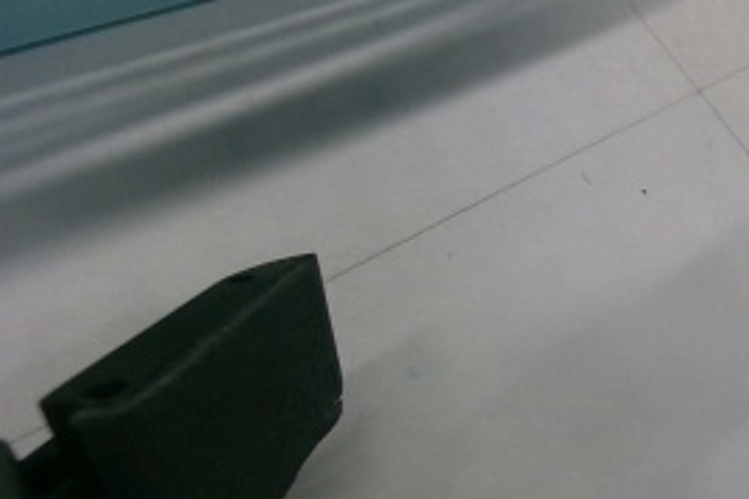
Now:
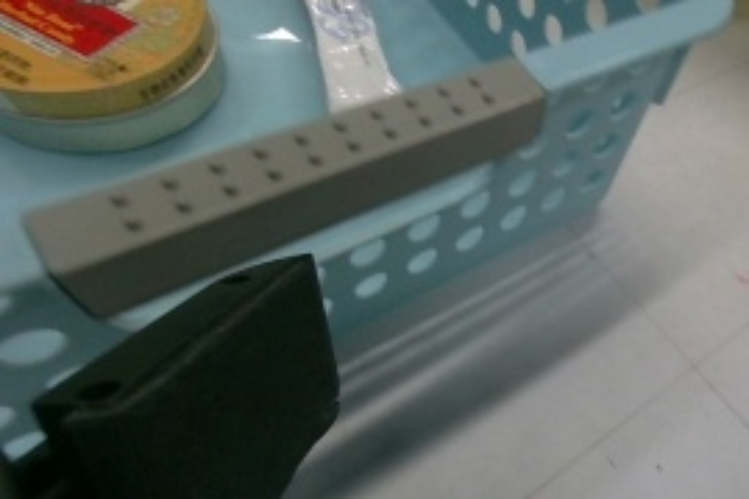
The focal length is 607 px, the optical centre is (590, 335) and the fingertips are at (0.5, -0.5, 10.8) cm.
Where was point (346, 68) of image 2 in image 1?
out of view
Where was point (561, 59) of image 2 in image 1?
out of view
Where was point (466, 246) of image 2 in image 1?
out of view
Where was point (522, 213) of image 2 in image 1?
out of view
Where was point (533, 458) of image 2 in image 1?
[489, 161]
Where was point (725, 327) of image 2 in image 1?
[741, 53]
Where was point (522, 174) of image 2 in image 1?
out of view
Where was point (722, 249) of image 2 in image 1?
out of view
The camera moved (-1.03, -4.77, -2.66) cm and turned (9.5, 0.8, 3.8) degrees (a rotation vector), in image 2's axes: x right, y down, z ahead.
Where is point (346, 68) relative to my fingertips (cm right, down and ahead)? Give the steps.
Match in image 1: out of view, so can't triangulate
Depth ~ 18.9 cm
Right of the camera = (x - centre x) * depth / focal length = (346 - 590) * 18.9 / 607 = -7.6 cm
Down from the camera = (y - centre y) * depth / focal length = (68 - 335) * 18.9 / 607 = -8.3 cm
Offset = (right, down, depth) - fingertips = (-7.6, -8.3, 18.9) - (0.5, -0.5, 10.8) = (-8.1, -7.8, 8.1) cm
Would the fingertips close on that exact spot? no
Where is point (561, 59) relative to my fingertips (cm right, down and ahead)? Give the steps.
Match in image 1: out of view, so can't triangulate
Depth ~ 11.8 cm
Right of the camera = (x - centre x) * depth / focal length = (561 - 590) * 11.8 / 607 = -0.6 cm
Down from the camera = (y - centre y) * depth / focal length = (59 - 335) * 11.8 / 607 = -5.4 cm
Offset = (right, down, depth) - fingertips = (-0.6, -5.4, 11.8) - (0.5, -0.5, 10.8) = (-1.1, -4.9, 1.0) cm
Would the fingertips close on that exact spot? no
